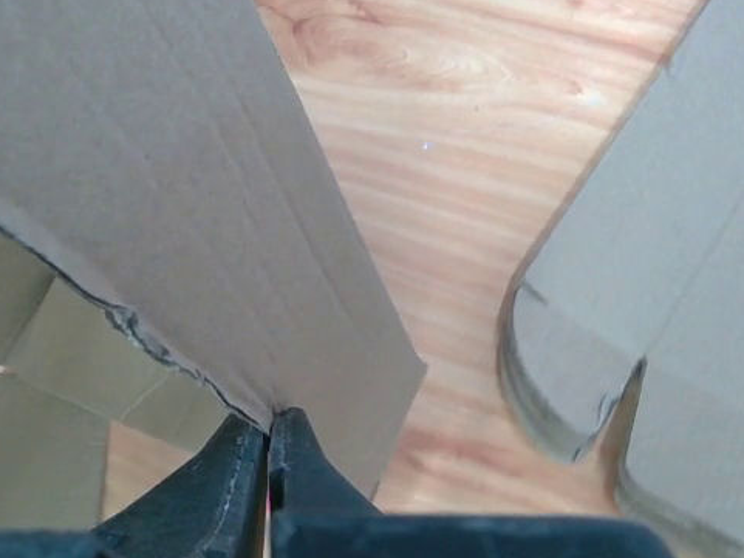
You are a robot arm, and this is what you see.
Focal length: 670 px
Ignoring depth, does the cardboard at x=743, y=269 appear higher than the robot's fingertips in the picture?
Yes.
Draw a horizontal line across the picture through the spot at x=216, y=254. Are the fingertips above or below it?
In the picture, the fingertips are below the spot at x=216, y=254.
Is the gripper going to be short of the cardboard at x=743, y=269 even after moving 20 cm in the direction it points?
No
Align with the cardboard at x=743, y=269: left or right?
Right, as far as I can tell.
